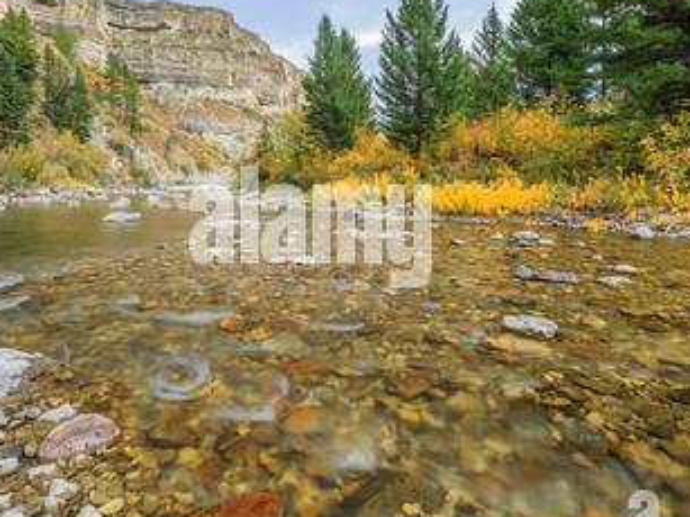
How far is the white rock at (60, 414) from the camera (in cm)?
207.3
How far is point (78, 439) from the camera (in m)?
1.898
